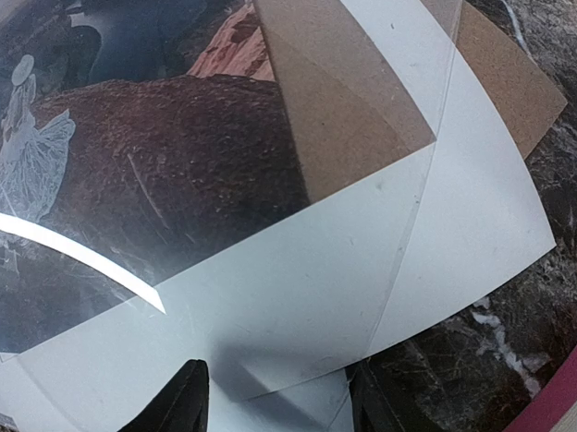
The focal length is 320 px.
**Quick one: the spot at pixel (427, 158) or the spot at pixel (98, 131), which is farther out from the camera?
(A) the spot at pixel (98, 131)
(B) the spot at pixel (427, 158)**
A

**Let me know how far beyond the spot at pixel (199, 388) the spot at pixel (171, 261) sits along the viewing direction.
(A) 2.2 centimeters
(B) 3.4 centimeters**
A

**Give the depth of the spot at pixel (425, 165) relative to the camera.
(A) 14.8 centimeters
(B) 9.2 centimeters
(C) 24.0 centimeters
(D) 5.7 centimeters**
B

